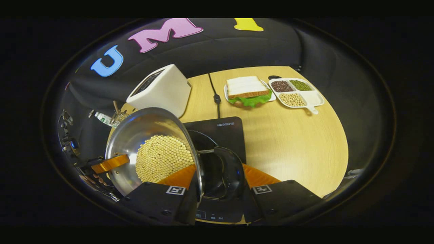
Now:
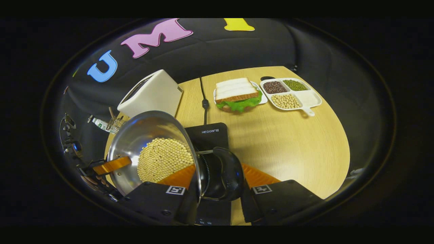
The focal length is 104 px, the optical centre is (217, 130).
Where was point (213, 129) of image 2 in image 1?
[228, 122]
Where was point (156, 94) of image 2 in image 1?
[167, 88]
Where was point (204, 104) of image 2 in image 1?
[216, 99]
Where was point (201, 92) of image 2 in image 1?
[211, 88]
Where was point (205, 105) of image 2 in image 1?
[218, 100]
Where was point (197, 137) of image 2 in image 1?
[211, 130]
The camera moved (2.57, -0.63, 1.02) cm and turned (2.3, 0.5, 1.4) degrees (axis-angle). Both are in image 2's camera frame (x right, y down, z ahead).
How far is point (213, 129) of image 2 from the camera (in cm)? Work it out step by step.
Same point in image 1: (228, 122)
Lens distortion: small
Corrected for the turn = (228, 122) rotated by (-2.3, -0.5, -1.4) degrees = (227, 126)
Parallax in x = 227 - 213 = 14 px
Pixels from centre = 227 - 217 = 10 px
Depth = (focal length * move right - pixels from centre * move ahead) / parallax = (104 * 2.57 - 10 * 1.02) / 14 = (267.28 - 10.2) / 14 = 257.08 / 14 = 18.4 cm
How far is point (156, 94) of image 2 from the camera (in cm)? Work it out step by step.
Same point in image 1: (167, 88)
Lens distortion: too large to triangulate
Depth ≈ 21.4 cm
